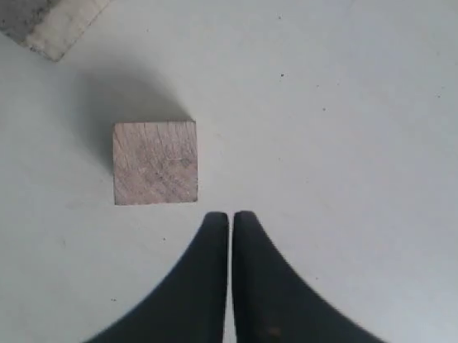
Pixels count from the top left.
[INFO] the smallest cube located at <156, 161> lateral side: left
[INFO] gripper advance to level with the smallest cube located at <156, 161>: 68 mm
